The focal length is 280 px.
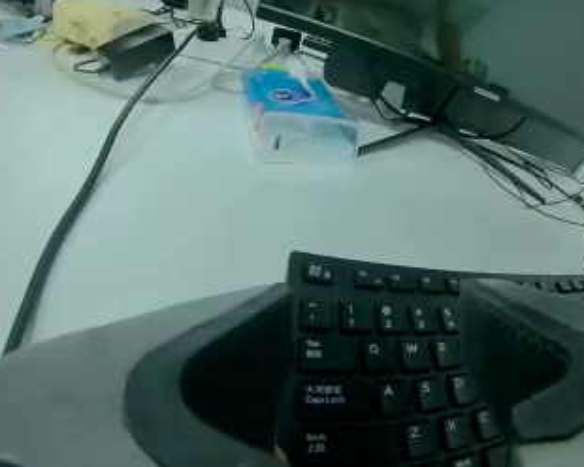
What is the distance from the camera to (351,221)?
22.9 cm

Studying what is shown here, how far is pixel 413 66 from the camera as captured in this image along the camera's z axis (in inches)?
10.30

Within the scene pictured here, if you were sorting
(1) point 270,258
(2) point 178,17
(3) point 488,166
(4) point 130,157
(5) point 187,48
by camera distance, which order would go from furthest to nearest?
1. (2) point 178,17
2. (5) point 187,48
3. (3) point 488,166
4. (4) point 130,157
5. (1) point 270,258

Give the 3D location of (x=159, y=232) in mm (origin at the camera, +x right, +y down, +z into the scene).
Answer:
(-83, 2, 184)

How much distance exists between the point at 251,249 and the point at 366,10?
10.17 inches

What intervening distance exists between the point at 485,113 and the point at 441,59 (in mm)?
230

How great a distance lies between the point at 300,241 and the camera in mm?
205

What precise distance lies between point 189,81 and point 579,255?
54.5 centimetres

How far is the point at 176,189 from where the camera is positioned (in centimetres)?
21.1

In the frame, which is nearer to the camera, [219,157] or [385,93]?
[219,157]

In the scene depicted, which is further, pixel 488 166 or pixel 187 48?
pixel 187 48

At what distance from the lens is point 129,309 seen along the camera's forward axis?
0.150 meters

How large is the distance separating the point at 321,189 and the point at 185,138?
5.15 inches

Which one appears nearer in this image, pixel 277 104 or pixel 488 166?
pixel 277 104

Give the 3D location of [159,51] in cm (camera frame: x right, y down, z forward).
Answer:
(-17.6, -20.5, 30.0)

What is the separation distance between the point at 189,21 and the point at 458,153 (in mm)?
624

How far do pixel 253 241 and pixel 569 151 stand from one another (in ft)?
2.235

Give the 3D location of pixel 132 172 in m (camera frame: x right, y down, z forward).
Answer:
(-0.121, -0.039, 0.210)

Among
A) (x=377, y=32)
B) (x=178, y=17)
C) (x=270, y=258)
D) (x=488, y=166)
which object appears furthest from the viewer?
(x=178, y=17)

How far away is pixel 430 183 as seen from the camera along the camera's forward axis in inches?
11.47

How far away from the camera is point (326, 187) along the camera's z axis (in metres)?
0.251

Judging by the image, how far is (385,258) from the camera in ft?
0.686

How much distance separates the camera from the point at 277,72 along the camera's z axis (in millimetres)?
287
